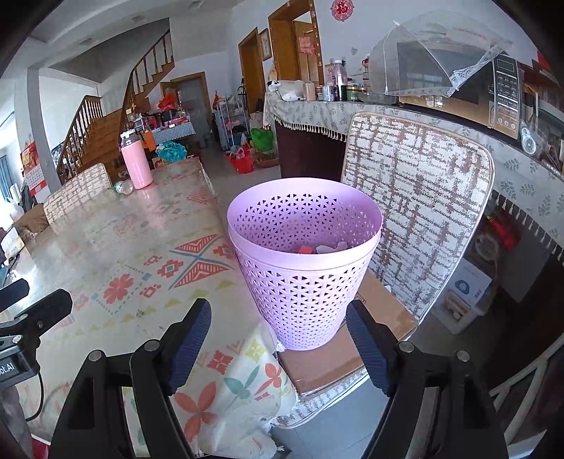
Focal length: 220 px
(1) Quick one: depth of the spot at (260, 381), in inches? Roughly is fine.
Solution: About 7 inches from the camera.
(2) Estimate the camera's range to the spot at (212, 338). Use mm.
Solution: Depth: 173 millimeters.
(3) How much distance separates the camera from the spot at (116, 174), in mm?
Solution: I'd say 2605 millimeters.
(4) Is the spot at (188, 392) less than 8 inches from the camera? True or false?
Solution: True
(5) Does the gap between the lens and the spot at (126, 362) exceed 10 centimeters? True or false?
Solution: False
